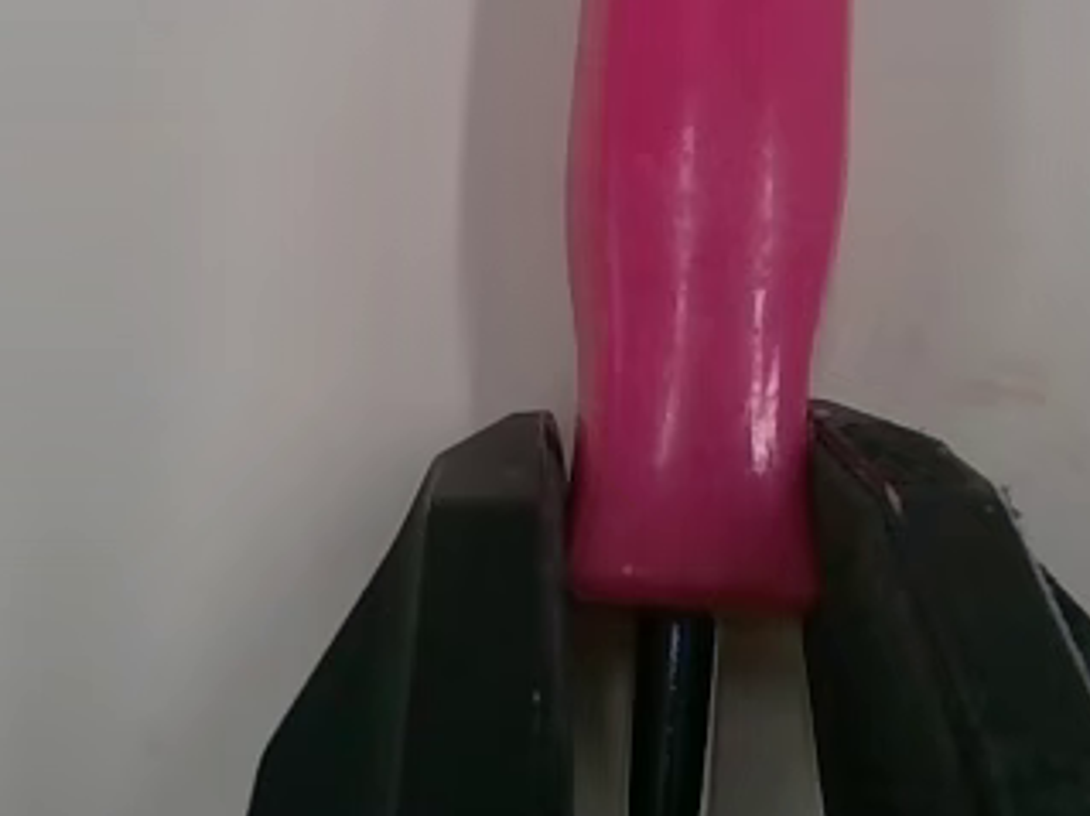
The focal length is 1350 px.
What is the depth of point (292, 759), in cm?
6.6
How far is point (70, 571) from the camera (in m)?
0.102
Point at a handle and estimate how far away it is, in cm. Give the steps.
Pixel: (712, 83)
Edges: (580, 75), (847, 86)
Span in pixels = √((847 − 580)² + (86 − 75)²) = 267 px
Real span ≈ 1.9 cm
Depth = focal length × real span / span in pixels = 1350 × 1.9 / 267 = 9.6 cm
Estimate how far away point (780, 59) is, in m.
0.094
